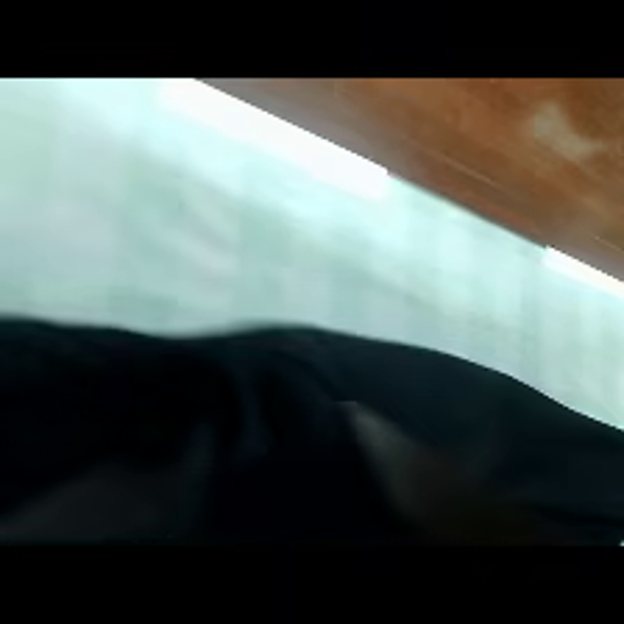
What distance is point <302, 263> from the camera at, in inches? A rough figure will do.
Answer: 17 in
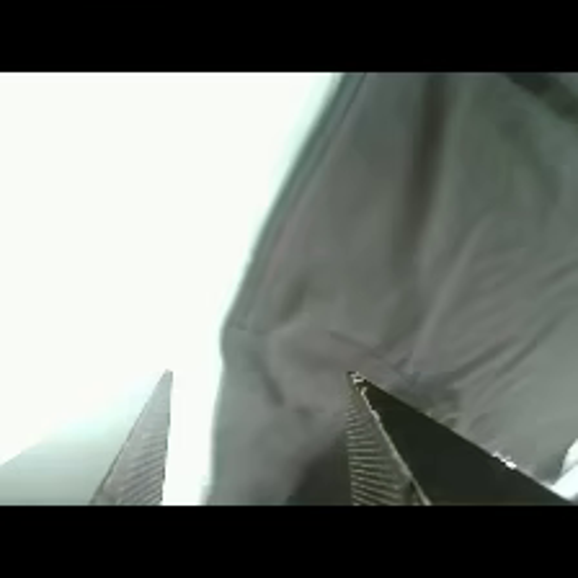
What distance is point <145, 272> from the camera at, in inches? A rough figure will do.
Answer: 9 in
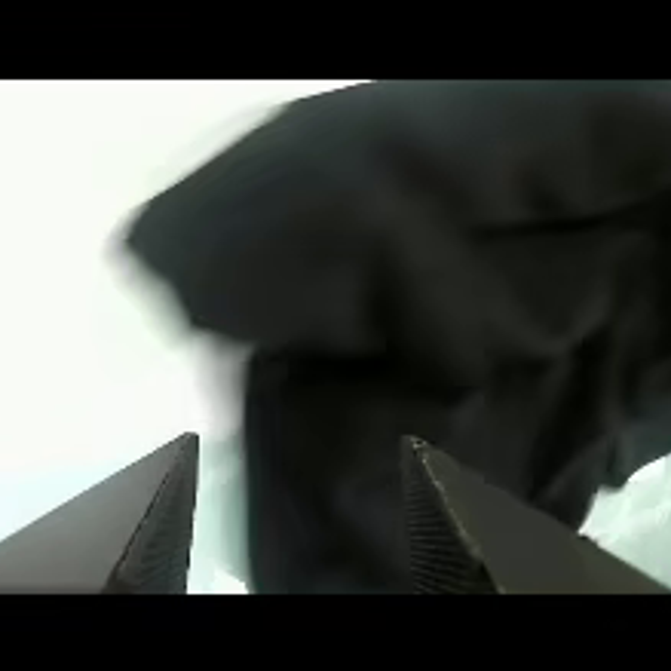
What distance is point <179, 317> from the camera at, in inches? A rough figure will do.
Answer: 13 in
